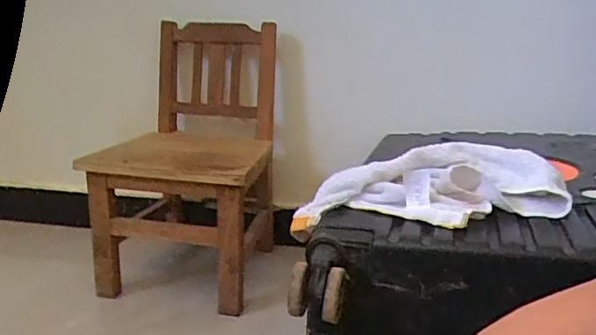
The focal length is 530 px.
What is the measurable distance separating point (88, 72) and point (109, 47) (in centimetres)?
8.3

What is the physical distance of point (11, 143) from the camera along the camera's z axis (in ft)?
4.29

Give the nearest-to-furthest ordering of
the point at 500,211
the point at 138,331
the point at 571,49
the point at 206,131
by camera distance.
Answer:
the point at 500,211 < the point at 571,49 < the point at 138,331 < the point at 206,131

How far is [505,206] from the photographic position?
581mm

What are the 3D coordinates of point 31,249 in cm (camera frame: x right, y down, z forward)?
(-66.9, 20.6, 134.2)

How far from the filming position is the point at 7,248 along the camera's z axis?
1.32m

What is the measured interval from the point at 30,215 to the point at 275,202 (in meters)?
0.67

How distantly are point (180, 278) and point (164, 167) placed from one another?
274 mm

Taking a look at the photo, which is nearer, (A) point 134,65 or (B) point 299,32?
(B) point 299,32

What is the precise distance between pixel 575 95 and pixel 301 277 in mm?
629

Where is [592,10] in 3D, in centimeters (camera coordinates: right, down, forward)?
(35.8, -19.0, 64.8)

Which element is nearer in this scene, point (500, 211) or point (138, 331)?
point (500, 211)

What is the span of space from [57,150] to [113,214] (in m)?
0.47

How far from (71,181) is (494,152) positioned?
3.566ft

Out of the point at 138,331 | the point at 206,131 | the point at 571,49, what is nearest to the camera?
the point at 571,49

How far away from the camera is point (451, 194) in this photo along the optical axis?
0.60 m

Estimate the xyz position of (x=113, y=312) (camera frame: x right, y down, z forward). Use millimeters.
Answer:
(-330, 260, 956)

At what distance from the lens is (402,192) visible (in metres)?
0.61

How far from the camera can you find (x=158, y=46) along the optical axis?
1167 millimetres

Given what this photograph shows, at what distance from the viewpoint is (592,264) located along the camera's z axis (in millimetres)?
479

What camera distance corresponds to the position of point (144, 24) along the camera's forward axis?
3.778 ft

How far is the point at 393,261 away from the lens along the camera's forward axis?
1.752ft

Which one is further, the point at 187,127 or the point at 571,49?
the point at 187,127
